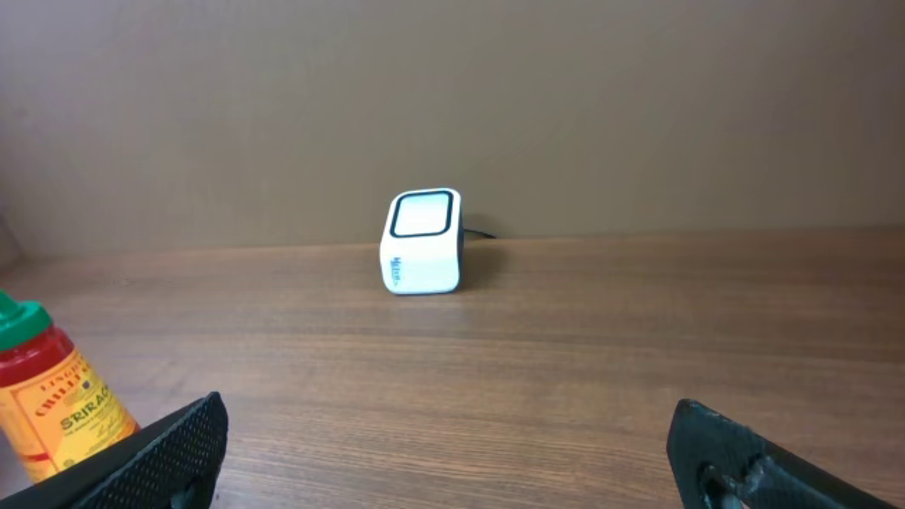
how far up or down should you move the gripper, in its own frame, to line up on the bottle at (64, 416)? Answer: Down: 12.9 cm
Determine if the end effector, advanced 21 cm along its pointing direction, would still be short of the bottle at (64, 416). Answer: No
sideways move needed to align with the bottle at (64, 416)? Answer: Left: 22.8 cm
